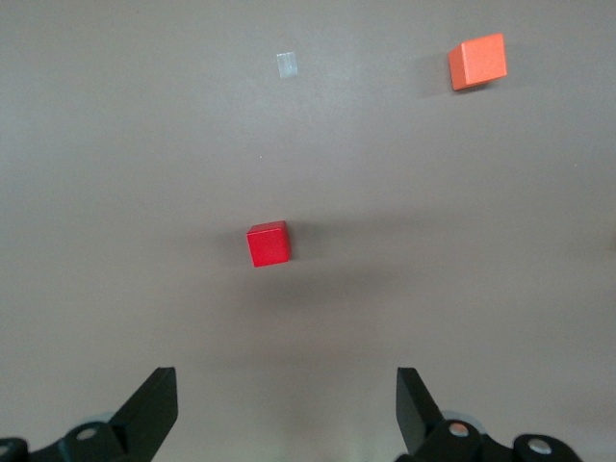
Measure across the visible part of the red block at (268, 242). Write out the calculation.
Real size ~ 5.6 cm
Edges: (266, 223), (272, 264)
Size in pixels = sqrt((272 - 266)**2 + (264 - 223)**2) = 41 px
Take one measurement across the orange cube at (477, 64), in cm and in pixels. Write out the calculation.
Real size ~ 5.3 cm
Edges: (471, 39), (483, 84)
Size in pixels = sqrt((483 - 471)**2 + (84 - 39)**2) = 47 px
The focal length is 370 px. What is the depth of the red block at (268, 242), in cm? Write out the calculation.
Distance from the camera = focal length * real size / size in pixels = 370 * 5.6 / 41 = 50.5 cm
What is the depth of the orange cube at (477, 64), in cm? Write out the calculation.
Distance from the camera = focal length * real size / size in pixels = 370 * 5.3 / 47 = 41.7 cm
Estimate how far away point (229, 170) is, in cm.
52.1
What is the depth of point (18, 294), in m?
0.571
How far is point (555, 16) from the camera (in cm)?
46.7
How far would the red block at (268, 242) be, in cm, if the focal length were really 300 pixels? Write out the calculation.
Distance from the camera = focal length * real size / size in pixels = 300 * 5.6 / 41 = 41.0 cm
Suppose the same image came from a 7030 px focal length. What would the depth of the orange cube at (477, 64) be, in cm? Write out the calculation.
Distance from the camera = focal length * real size / size in pixels = 7030 * 5.3 / 47 = 792.7 cm
